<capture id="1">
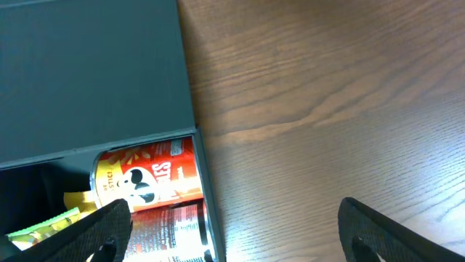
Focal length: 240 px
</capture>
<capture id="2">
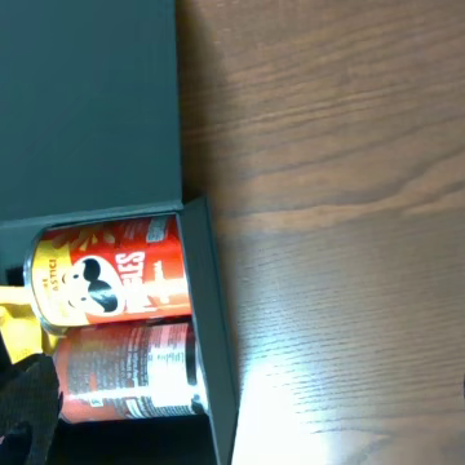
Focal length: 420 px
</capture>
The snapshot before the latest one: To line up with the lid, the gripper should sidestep left.
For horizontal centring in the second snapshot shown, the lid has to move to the right.
